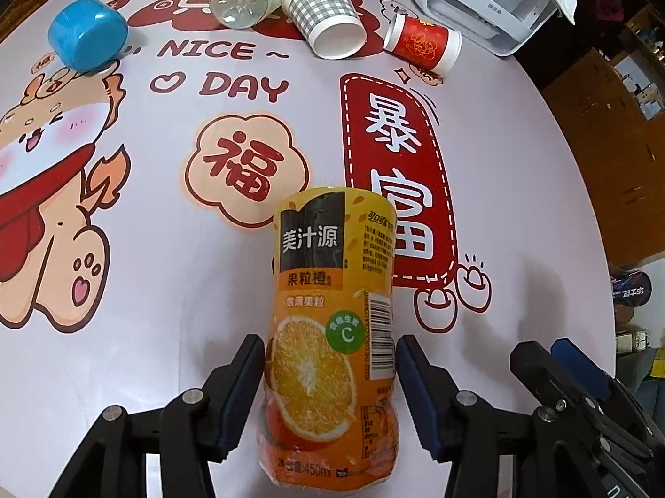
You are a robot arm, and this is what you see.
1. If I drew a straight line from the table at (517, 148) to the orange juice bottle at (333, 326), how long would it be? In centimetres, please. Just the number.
37.0
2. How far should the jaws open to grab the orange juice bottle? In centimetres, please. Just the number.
4.8
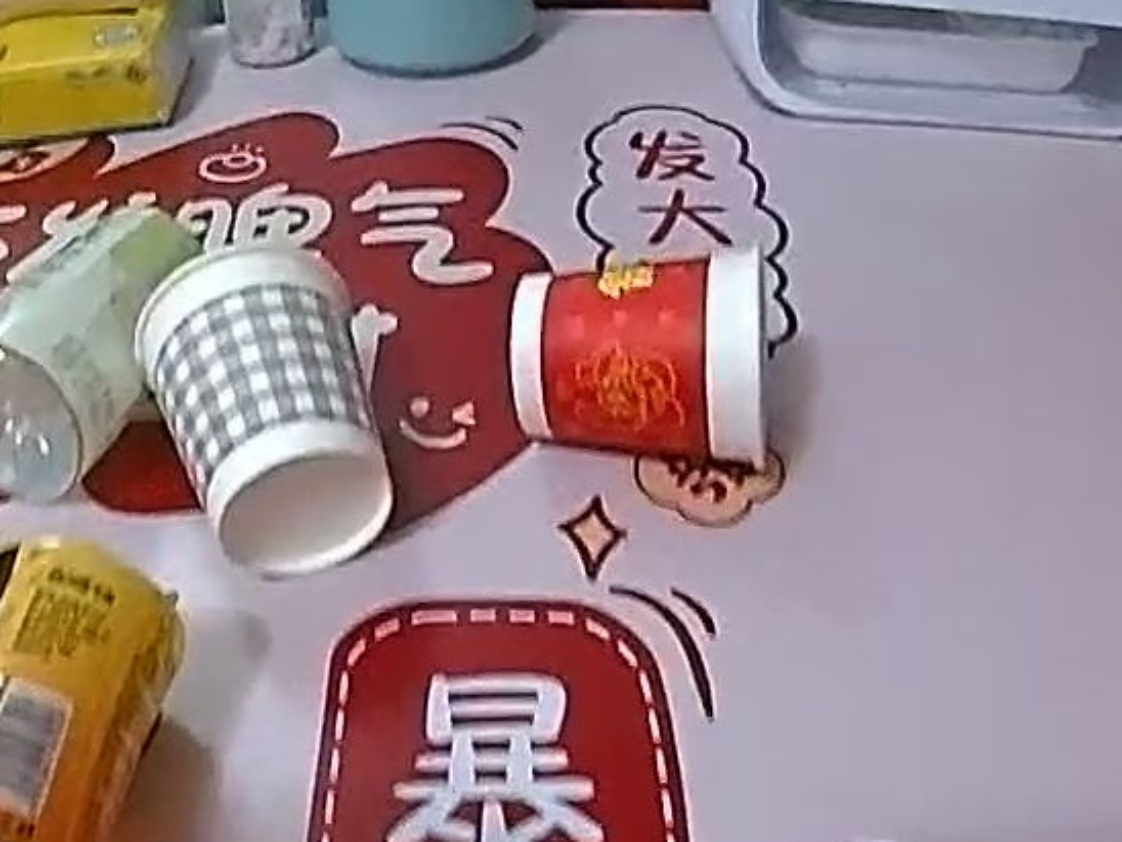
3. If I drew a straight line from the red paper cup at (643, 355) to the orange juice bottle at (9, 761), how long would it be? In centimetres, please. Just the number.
21.4
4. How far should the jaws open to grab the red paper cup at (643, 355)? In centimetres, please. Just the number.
7.9
